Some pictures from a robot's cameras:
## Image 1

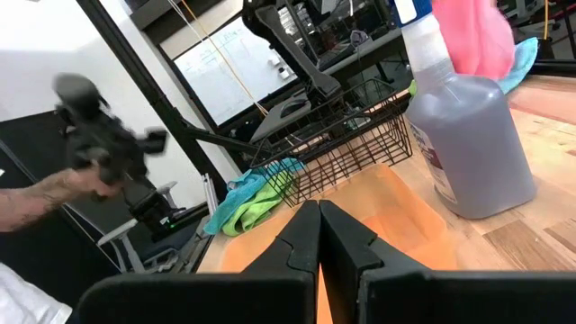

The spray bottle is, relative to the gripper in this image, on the right.
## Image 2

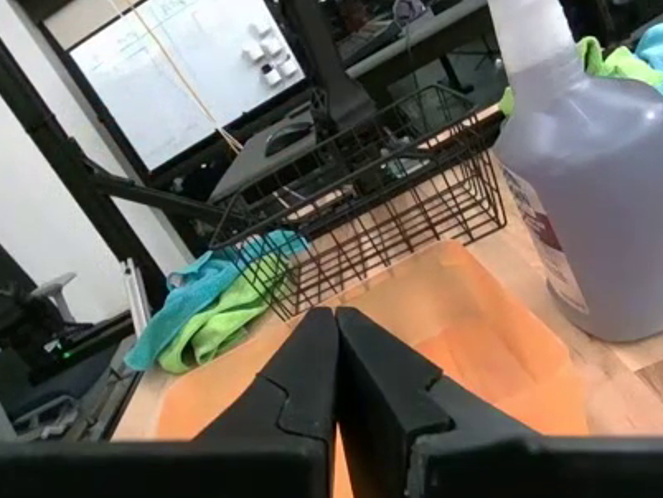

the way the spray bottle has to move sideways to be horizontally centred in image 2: left.
